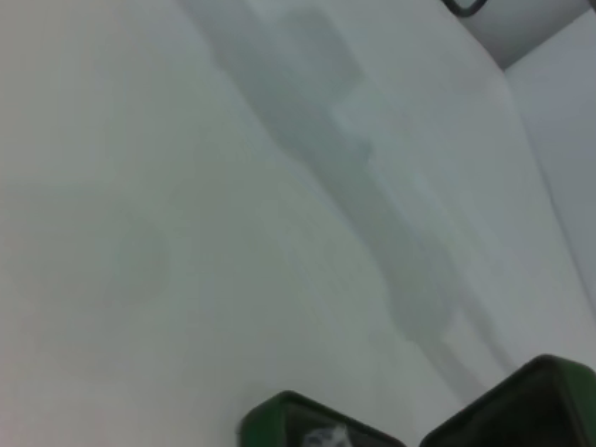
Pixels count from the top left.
Query: At what distance from the camera does the point at (73, 166) appear? (Unit: cm)
Result: ~24.9 centimeters
Query: Distance from camera to the point at (203, 186): does it exceed 20 centimeters? Answer yes or no.
Result: Yes
Query: From this vantage point, how far off is the point at (23, 308)? (Unit: cm)
Result: ~20.9 centimeters
Query: need distance the point at (585, 214) to the point at (73, 416)
(Unit: cm)
Result: ~45.8 centimeters
Query: How much distance separates the camera from the point at (585, 214)? (Unit: cm)
Result: ~58.6 centimeters
Query: Give the 3D distance separating the point at (589, 37) and the point at (261, 444). (Unit: cm)
Result: ~51.1 centimeters
Query: The point at (589, 37) is how far from the camera? (Unit: cm)
Result: ~64.9 centimeters
Query: Tell me how far into the scene the point at (73, 416) sits, measured from the camera. (Unit: cm)
Result: ~20.4 centimeters
